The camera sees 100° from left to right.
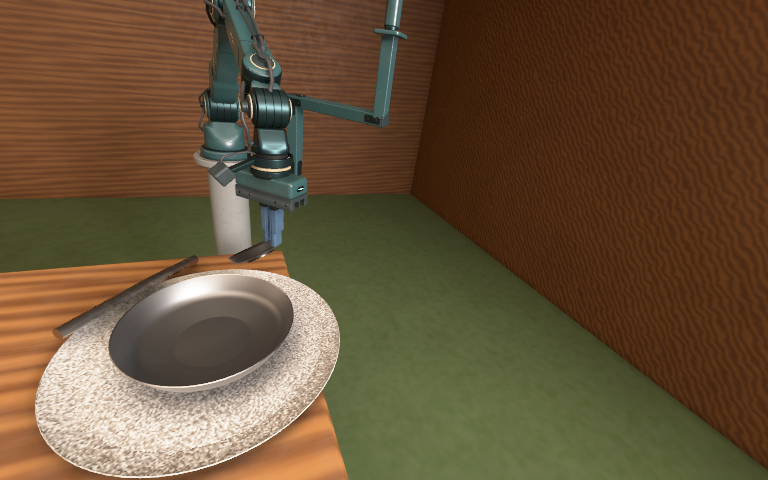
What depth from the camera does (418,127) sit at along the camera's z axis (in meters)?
3.461

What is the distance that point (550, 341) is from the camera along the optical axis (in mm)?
1827

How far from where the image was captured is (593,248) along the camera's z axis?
6.202 ft

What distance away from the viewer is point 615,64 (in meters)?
1.715

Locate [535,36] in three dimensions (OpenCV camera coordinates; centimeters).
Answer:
(100.3, -134.7, 214.1)

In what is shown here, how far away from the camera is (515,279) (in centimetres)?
238.5

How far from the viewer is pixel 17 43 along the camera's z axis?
2.076 metres

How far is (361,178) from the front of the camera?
3.478 meters

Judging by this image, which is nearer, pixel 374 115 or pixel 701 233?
pixel 374 115

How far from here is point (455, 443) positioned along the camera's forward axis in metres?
1.233

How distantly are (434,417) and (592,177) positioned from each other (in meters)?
1.572

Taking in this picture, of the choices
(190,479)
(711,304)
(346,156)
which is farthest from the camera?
(346,156)

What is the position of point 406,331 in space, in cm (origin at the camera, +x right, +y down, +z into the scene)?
(12.1, 49.2, 174.0)

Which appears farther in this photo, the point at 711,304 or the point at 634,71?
the point at 634,71

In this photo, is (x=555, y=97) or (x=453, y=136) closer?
(x=555, y=97)

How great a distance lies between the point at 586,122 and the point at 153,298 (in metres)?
2.195

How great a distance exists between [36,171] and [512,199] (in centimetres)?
355.0

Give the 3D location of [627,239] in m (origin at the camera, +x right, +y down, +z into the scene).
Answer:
(1.296, -0.003, 1.722)

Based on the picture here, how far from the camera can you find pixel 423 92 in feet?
10.828

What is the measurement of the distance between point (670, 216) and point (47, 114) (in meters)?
3.896

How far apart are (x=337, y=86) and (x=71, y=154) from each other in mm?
2137

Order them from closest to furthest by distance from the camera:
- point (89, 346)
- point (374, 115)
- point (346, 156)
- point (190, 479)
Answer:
point (190, 479) → point (89, 346) → point (374, 115) → point (346, 156)

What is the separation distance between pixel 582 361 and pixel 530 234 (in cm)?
89.2
